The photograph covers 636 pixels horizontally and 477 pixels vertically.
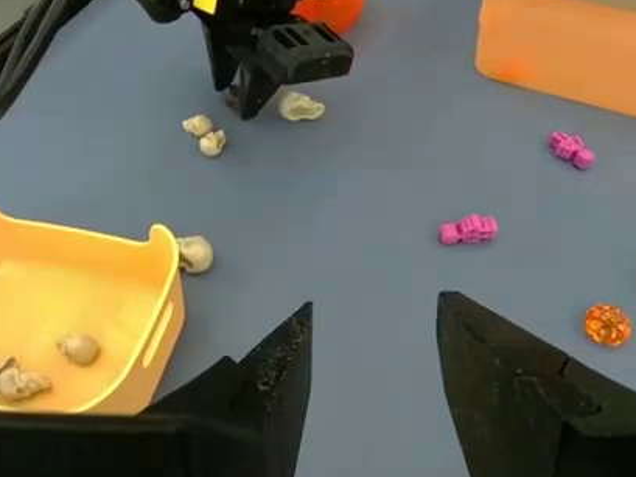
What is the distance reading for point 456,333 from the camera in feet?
0.30

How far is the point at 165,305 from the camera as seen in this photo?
239mm

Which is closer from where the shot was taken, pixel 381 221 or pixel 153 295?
pixel 153 295

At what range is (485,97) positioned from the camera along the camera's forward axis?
411 mm

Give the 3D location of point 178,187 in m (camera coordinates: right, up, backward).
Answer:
(-0.098, 0.036, -0.352)

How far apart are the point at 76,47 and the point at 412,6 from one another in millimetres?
325

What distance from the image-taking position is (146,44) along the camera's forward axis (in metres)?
0.46

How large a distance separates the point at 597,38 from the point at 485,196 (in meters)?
0.15

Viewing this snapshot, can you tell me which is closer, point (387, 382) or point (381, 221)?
point (387, 382)

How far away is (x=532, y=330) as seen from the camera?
28.4 cm

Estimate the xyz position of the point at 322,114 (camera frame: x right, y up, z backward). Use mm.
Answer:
(4, 99, -399)

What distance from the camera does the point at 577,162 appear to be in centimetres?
35.8

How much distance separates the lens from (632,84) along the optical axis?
37.6cm

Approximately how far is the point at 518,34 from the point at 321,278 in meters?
0.25

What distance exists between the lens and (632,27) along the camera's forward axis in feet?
1.54

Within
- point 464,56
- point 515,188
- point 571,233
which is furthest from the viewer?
point 464,56

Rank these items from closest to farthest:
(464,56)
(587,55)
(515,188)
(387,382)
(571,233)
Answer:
(387,382)
(571,233)
(515,188)
(587,55)
(464,56)

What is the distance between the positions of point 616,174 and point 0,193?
1.431 ft

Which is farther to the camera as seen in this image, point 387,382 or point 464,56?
point 464,56

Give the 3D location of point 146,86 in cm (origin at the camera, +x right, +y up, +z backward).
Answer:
(-14.5, 12.9, -42.4)

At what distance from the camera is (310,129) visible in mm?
387

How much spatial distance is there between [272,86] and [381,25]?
169 millimetres

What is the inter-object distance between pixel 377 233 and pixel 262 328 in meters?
0.10
